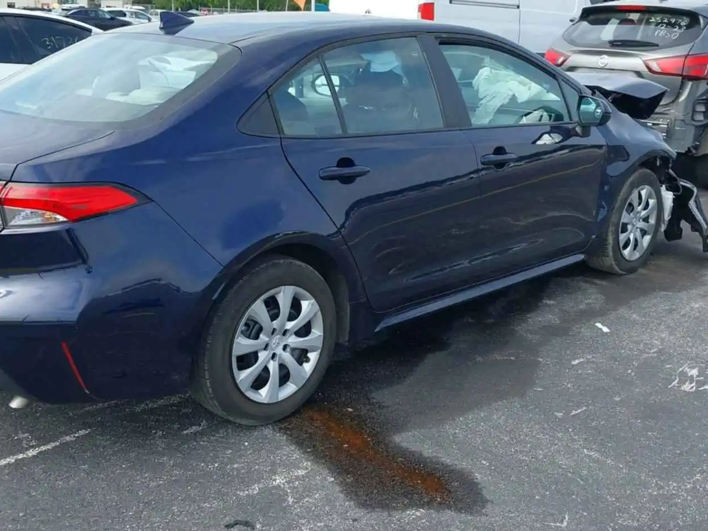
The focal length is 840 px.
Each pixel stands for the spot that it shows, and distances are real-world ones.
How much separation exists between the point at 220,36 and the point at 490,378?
1944mm

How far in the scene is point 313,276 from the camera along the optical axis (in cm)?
332

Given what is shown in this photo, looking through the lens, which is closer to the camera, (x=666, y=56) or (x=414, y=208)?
(x=414, y=208)

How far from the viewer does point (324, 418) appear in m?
3.49

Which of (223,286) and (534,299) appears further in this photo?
(534,299)

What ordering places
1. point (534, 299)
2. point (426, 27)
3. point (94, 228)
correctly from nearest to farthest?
point (94, 228)
point (426, 27)
point (534, 299)

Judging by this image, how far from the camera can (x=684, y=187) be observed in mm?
5647

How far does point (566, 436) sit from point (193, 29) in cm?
234

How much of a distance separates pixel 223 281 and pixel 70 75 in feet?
4.33

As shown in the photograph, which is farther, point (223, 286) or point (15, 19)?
point (15, 19)

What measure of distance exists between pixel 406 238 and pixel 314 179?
23.6 inches

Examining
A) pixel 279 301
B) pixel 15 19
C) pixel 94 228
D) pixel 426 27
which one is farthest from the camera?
pixel 15 19

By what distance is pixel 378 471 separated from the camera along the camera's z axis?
3098mm

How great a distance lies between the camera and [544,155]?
4427 millimetres

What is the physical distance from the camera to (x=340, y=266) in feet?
11.3

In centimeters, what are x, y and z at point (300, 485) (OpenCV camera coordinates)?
(-19, 78, 299)

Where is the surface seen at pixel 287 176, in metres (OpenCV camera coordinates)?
(-0.26, -0.34, 3.20)

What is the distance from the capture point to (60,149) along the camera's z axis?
9.27 ft

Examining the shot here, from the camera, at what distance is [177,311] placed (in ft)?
9.52

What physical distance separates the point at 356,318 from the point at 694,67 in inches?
200

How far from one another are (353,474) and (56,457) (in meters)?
1.10

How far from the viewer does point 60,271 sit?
2711mm

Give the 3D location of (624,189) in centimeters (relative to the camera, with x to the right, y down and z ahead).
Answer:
(161, -45, 512)
